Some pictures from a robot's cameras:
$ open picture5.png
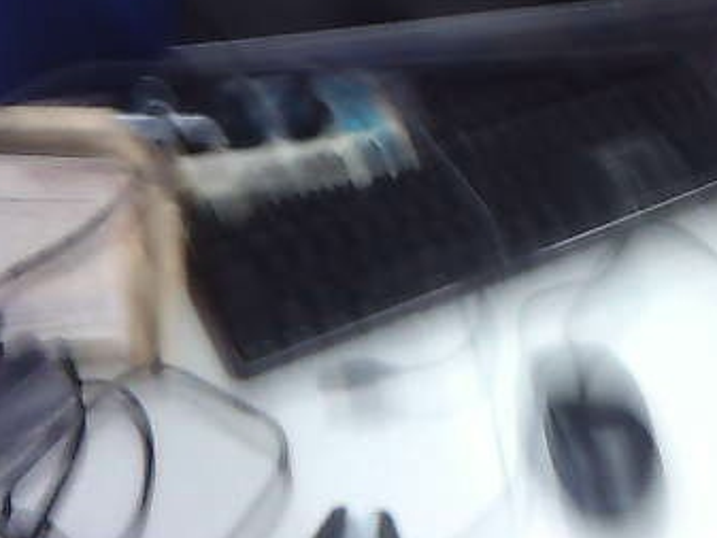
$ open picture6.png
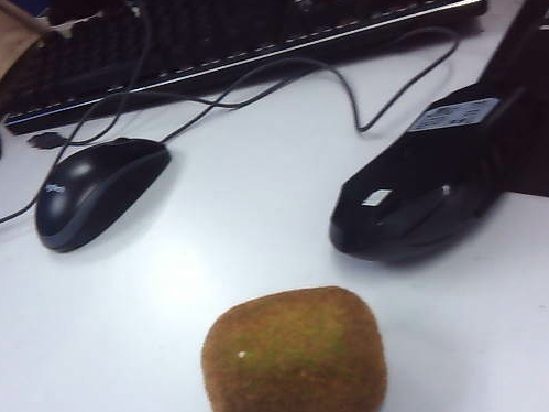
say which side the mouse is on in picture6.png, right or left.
left

